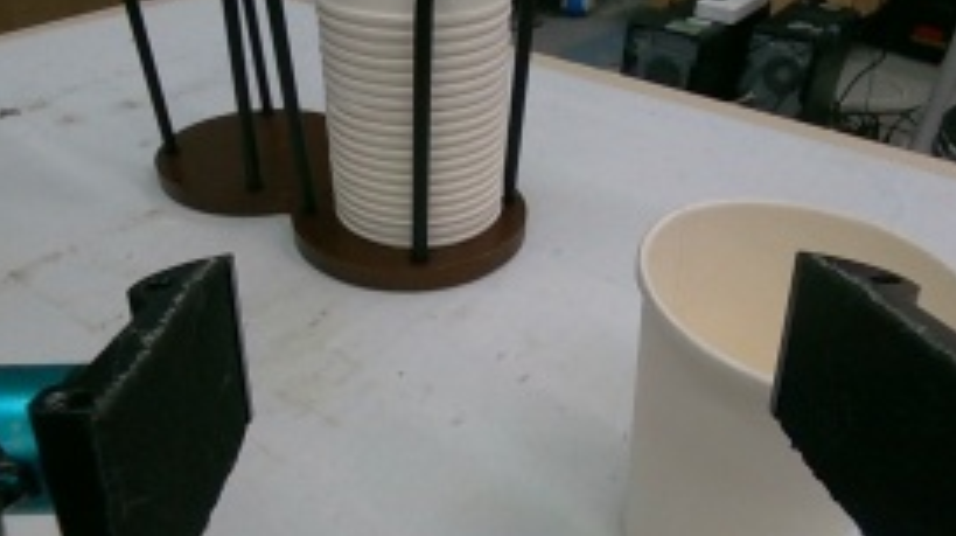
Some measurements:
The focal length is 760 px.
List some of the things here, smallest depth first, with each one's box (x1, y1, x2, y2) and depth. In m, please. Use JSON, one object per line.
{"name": "black electronic box", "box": [623, 0, 767, 102], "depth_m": 1.567}
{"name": "black electronic box", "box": [735, 4, 858, 126], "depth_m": 1.626}

